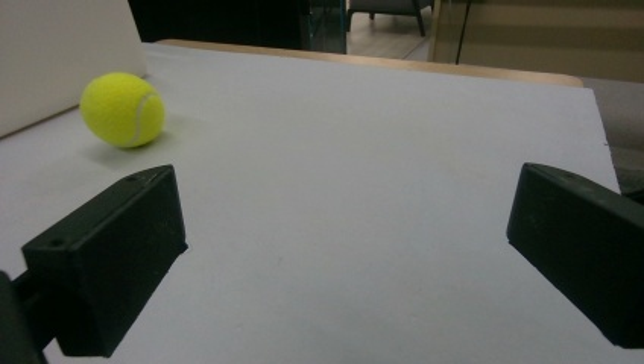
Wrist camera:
- Identify whichever of the surface at (219, 62) and the surface at (119, 229) lies farther from the camera. Answer in JSON.
- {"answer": "surface at (219, 62)"}
- The surface at (296, 251) and the surface at (119, 229): distance (m)? Answer in JSON.
- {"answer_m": 0.138}
- distance camera the surface at (227, 23)
(Unit: m) Answer in JSON.
- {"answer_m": 1.286}
- is the camera less than 0.9 meters away from the surface at (353, 96)
Answer in JSON.
- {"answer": true}
- For the log: distance between the surface at (410, 119) and the surface at (486, 85) (m)? Answer in JSON.
- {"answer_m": 0.123}
- quick q: the surface at (410, 119) under 0.2 meters from the cam? Answer in JSON.
- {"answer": false}
